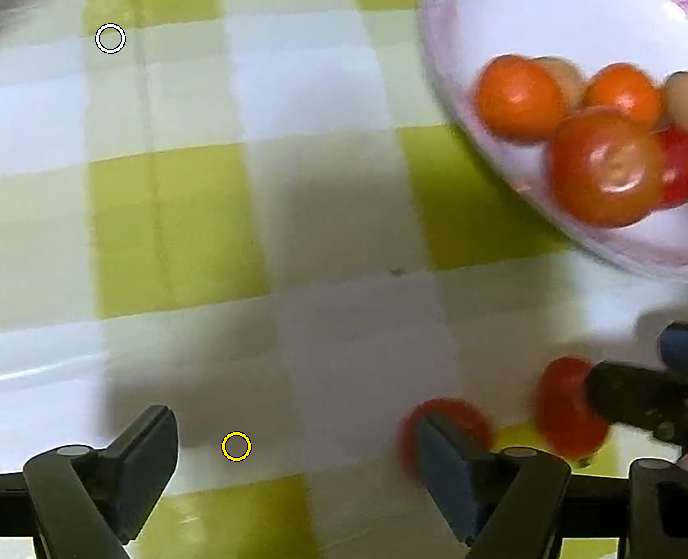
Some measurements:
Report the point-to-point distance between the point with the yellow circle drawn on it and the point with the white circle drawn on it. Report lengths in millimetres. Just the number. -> 156
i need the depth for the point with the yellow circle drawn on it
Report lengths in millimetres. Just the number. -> 178
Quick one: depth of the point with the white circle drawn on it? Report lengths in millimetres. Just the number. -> 210
